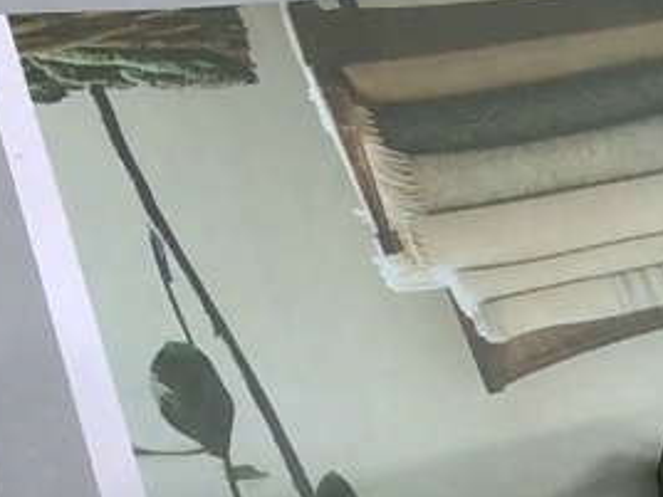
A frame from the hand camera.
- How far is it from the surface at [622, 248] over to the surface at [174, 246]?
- 68 millimeters.
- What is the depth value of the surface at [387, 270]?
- 153 millimeters.
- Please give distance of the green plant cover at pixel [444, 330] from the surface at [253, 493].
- 36 millimeters.
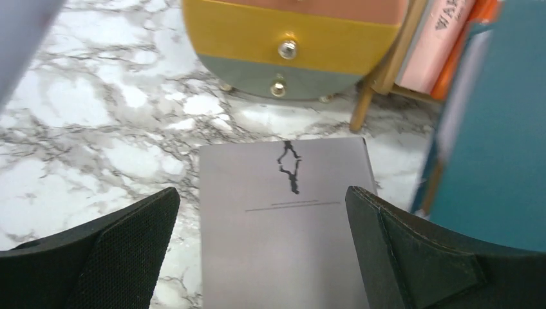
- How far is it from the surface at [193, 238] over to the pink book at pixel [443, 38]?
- 363 millimeters.
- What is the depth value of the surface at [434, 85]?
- 298 millimeters.
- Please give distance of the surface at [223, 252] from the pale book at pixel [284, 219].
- 62 millimeters.
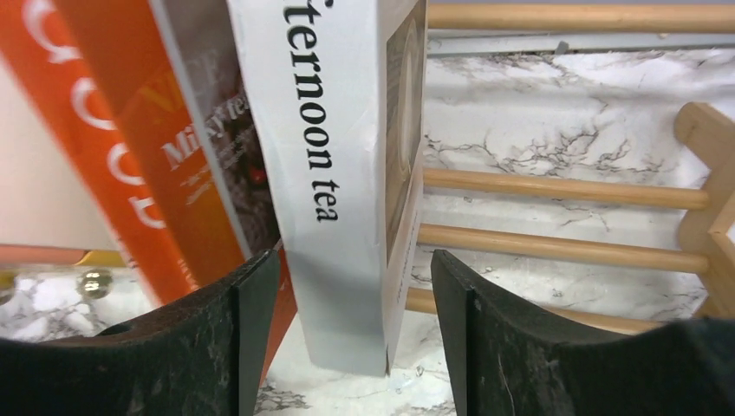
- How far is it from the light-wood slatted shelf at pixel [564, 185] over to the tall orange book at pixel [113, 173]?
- 280 millimeters.
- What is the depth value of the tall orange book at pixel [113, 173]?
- 121 millimeters.
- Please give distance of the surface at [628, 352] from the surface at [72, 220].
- 225 millimeters.
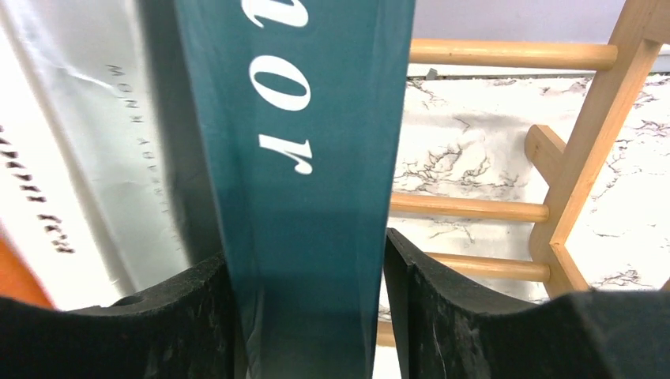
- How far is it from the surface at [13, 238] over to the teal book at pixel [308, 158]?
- 113 millimeters.
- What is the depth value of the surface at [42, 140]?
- 96 millimeters.
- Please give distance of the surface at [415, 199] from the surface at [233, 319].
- 205 millimeters.
